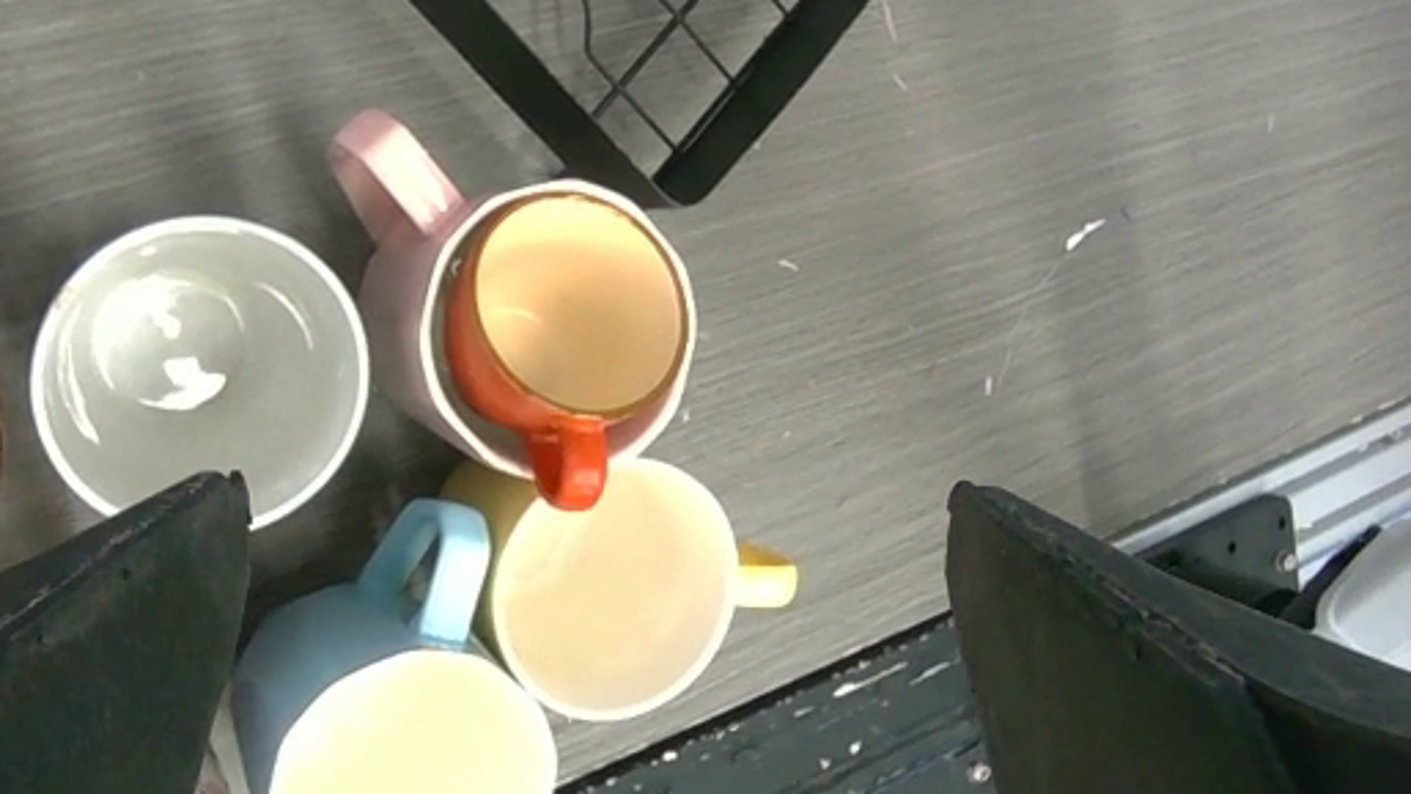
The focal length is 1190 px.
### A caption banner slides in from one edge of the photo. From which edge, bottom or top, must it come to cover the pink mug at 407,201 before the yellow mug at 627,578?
top

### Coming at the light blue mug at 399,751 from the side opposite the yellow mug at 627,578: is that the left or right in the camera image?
left

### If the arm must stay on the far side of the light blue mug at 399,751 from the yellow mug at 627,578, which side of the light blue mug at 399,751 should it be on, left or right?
left

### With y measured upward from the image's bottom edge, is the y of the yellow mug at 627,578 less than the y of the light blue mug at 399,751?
no

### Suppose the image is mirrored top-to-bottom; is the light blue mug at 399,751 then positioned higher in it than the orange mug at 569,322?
yes

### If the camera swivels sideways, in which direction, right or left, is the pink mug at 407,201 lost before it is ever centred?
right

